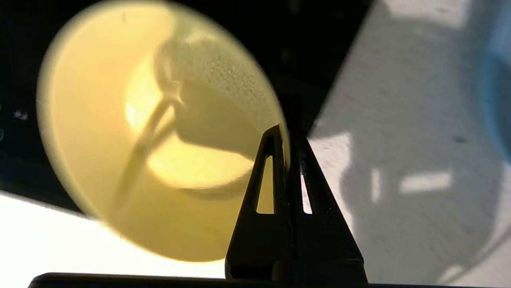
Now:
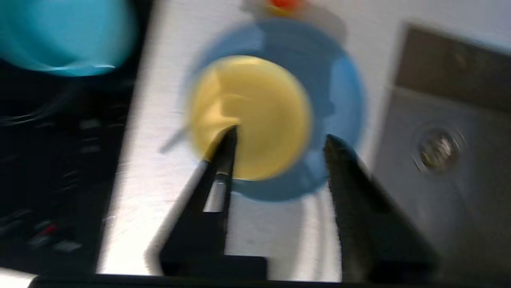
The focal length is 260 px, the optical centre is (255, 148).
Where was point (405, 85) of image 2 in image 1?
out of view
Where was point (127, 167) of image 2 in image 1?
[352, 83]
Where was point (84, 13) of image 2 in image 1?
out of view
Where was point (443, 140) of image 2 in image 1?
out of view
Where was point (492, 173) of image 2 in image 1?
out of view
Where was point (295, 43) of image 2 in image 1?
out of view
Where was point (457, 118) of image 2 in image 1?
out of view
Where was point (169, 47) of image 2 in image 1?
out of view
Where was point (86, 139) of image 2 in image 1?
[297, 16]
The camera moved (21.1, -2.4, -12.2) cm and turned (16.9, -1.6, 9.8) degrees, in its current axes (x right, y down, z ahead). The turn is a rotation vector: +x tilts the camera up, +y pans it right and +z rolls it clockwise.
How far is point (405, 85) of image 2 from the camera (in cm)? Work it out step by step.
Match in image 1: out of view, so can't triangulate
Depth ≈ 52.1 cm
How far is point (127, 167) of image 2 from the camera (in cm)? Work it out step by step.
Match in image 1: (352, 83)
Lens distortion: small
Without the rotation = (352, 83) rotated by (-16.9, 1.6, -9.8) degrees = (351, 145)
Parallax in x = 351 - 127 = 224 px
Pixels from centre = 351 - 255 = 96 px
Depth = (focal length × move right - pixels from centre × move ahead) / parallax = (260 × 21.1 - 96 × (-12.2)) / 224 = (5486 - (-1171.2)) / 224 = 6657.2 / 224 = 29.7 cm
